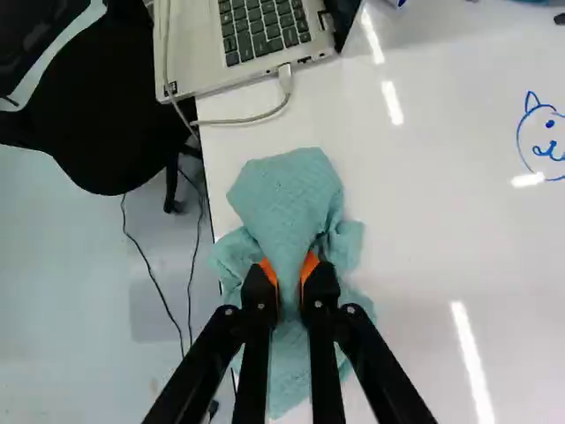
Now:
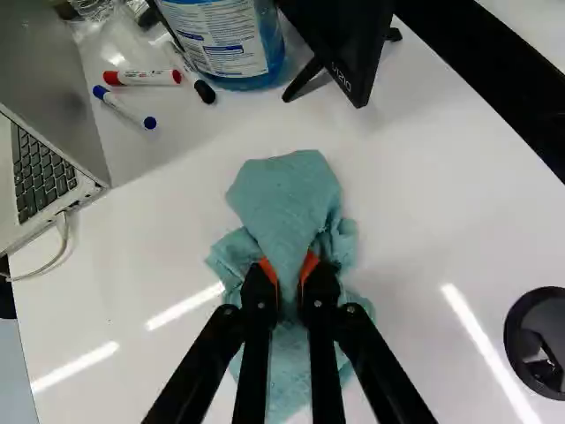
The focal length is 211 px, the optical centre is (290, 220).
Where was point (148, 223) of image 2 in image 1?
[387, 102]
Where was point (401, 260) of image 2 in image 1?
out of view
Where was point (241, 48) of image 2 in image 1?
out of view
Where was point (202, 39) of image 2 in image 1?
out of view
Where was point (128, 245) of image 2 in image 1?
[359, 118]
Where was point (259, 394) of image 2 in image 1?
on the gripper
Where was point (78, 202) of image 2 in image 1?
[307, 59]
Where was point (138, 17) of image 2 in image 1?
out of view
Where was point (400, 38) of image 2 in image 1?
out of view
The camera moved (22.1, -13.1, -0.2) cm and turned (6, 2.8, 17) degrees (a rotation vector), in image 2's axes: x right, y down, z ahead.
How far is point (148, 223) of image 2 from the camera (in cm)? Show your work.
Match in image 1: (387, 102)
Lens distortion: small
Without the rotation = (387, 102) rotated by (-6, -2.8, -17) degrees = (337, 111)
Shift in x = 337 - 148 = 189 px
Pixels from centre = 337 - 290 = 47 px
Depth = (focal length × move right - pixels from centre × move ahead) / shift = (211 × 22.1 - 47 × (-0.2)) / 189 = (4663.1 - (-9.4)) / 189 = 4672.5 / 189 = 24.7 cm
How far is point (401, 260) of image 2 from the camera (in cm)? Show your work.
Match in image 1: out of view, so can't triangulate
Depth by eye ≈ 19.7 cm
